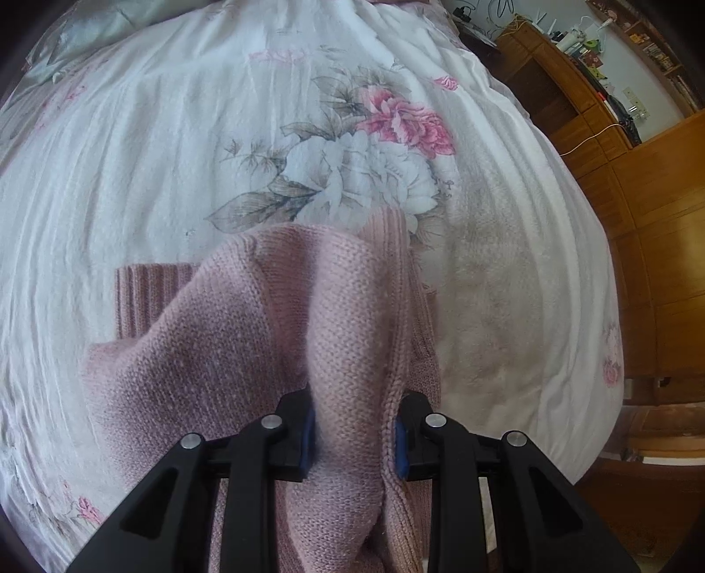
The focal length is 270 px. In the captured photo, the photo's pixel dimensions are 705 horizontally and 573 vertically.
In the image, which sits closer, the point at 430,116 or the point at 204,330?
the point at 204,330

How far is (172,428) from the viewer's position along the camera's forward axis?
0.09 meters

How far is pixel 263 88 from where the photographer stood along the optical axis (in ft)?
0.68

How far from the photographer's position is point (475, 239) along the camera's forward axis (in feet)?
0.81

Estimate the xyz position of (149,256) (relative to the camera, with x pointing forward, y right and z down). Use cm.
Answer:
(16.2, -15.5, -3.1)

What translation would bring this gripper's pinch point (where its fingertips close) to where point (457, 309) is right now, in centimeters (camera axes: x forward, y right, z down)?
(8.9, 9.0, -2.5)

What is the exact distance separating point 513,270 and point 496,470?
0.25 m

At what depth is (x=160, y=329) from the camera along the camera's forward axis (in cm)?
9.4

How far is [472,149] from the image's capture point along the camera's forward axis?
0.906 ft

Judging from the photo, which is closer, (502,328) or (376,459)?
(376,459)

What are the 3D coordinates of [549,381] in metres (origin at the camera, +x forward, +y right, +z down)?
(0.261, 0.248, 0.106)

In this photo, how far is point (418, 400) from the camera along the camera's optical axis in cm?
9.6

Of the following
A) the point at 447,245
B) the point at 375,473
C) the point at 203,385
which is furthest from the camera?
the point at 447,245

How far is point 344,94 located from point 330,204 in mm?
148

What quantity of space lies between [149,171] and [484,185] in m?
0.35

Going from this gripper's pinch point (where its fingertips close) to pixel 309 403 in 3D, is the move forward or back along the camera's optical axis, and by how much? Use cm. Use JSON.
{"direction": "back", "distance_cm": 3.9}

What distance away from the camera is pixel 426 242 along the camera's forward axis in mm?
216

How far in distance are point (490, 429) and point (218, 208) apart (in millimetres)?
317

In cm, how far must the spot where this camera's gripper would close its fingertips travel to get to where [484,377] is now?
16.3

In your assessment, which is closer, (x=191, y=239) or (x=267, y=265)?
(x=267, y=265)

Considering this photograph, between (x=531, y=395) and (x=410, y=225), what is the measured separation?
0.24m

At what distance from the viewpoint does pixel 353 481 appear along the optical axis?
0.08m

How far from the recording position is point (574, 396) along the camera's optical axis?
0.27m

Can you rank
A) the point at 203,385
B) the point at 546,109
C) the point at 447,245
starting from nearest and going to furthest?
the point at 203,385
the point at 447,245
the point at 546,109

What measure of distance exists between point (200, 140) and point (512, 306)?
345 millimetres

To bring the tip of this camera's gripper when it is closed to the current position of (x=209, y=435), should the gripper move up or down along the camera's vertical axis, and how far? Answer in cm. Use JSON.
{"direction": "down", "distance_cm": 3.0}

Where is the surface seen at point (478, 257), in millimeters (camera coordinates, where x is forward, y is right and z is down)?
(242, 123, -39)
